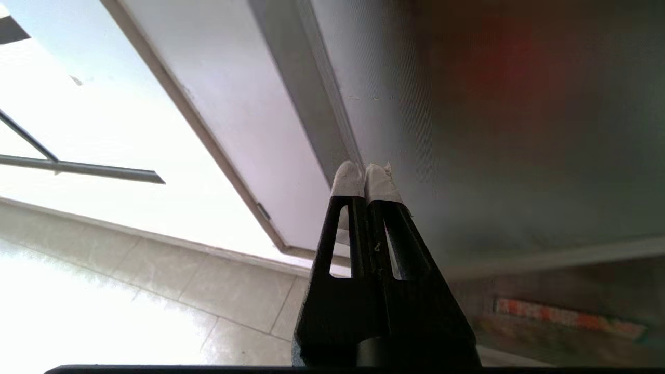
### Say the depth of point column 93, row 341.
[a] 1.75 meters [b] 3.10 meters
a

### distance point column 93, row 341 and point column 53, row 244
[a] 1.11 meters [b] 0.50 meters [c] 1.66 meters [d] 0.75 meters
a

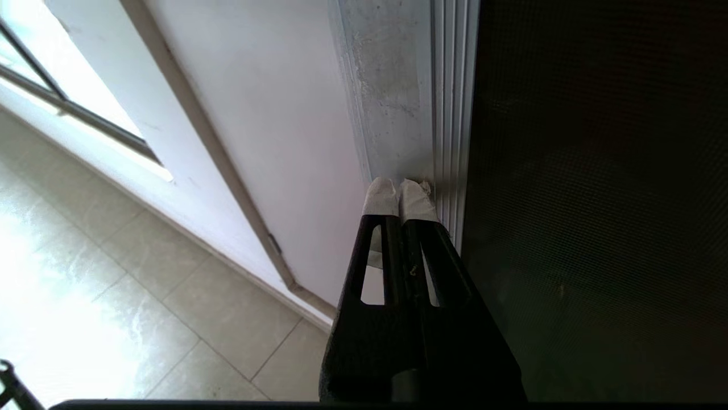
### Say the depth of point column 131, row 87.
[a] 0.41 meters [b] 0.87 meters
b

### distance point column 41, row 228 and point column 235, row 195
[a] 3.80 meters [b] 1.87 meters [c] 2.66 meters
b

